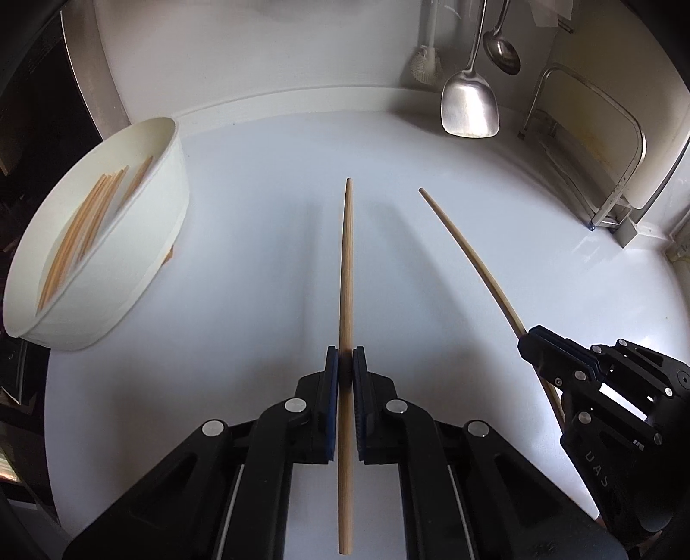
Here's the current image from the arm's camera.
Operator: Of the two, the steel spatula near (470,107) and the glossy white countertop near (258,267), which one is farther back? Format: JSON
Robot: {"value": "steel spatula"}
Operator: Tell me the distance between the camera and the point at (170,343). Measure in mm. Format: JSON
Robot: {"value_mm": 161}
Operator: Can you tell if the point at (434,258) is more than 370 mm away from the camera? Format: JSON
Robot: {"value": false}
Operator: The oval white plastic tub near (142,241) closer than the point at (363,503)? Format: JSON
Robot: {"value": false}
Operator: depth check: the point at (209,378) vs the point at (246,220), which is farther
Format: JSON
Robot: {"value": "point at (246,220)"}
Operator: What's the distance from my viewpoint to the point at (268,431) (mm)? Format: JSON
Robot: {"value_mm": 64}
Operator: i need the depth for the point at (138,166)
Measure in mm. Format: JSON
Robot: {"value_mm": 241}
